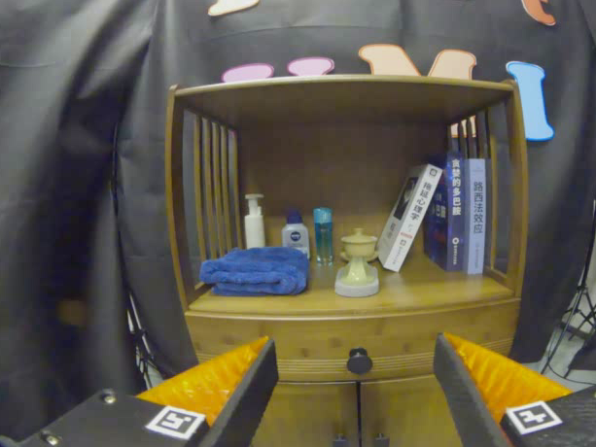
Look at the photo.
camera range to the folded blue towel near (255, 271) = 52.9 centimeters
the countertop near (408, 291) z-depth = 51.0 centimeters
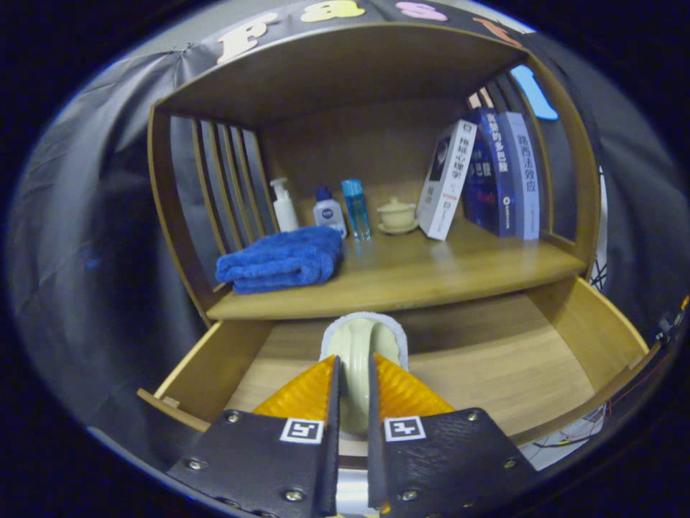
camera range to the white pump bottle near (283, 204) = 49.9 centimeters
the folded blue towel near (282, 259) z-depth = 30.3 centimeters
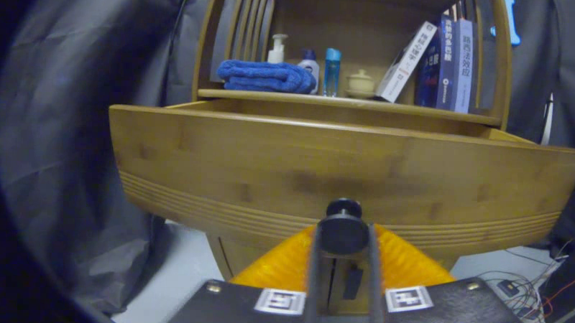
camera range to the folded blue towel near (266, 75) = 39.4 centimeters
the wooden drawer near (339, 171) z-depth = 15.9 centimeters
